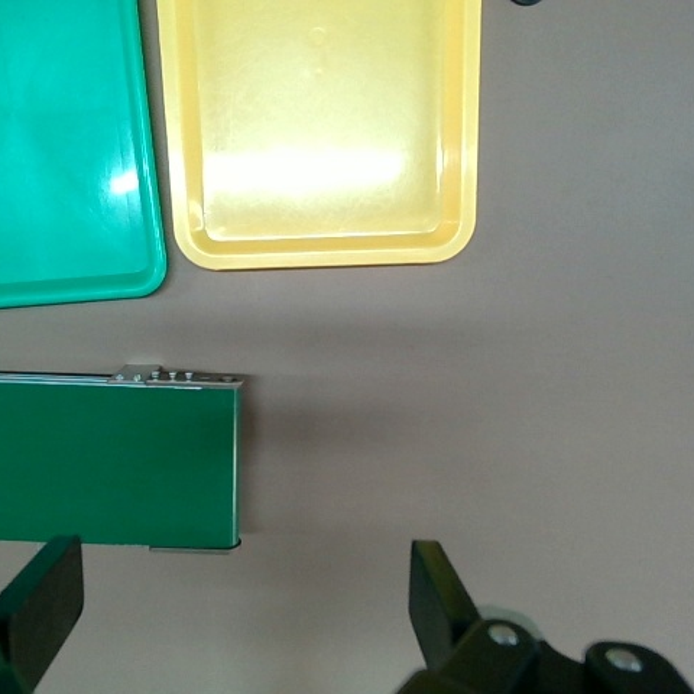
- range to the yellow tray at 323,129 from gripper tips: 0.424 metres
- fingertip approach offset of the long dark-green conveyor belt at 26,457: 0.318 metres
- the long dark-green conveyor belt at 26,457 left/right of gripper: Left
